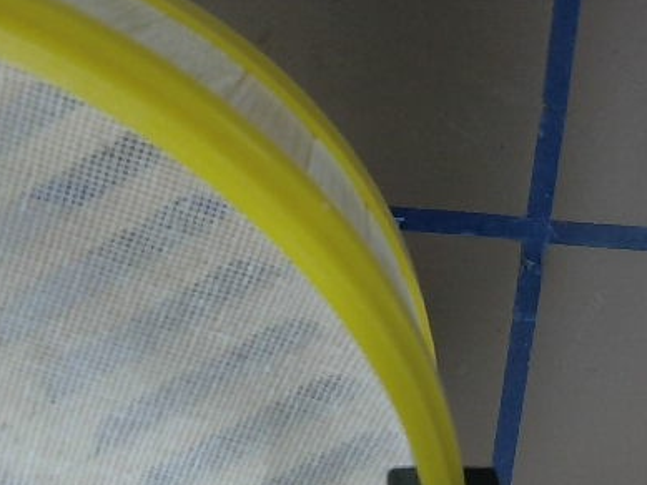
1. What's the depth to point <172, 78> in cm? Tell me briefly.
Somewhere near 10.4 centimeters.
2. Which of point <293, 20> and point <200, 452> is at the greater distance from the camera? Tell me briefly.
It's point <293, 20>.
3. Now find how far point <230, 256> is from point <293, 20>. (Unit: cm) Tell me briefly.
16.6 centimeters
